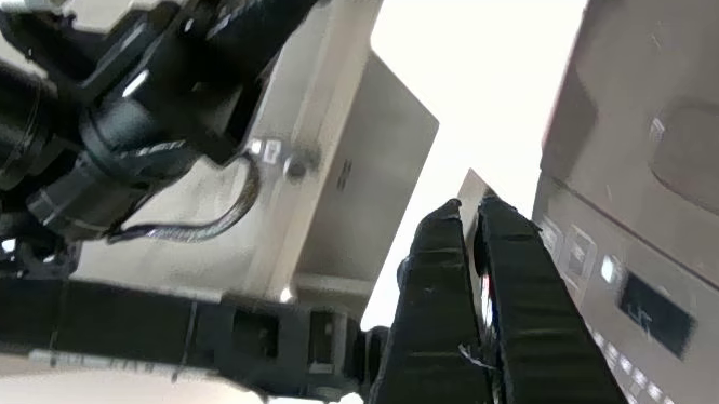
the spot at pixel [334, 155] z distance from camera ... 140.2 centimeters
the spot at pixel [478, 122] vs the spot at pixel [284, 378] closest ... The spot at pixel [284, 378]
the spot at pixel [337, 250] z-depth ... 147.9 centimeters
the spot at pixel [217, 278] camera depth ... 143.8 centimeters
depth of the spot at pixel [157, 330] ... 56.9 centimeters
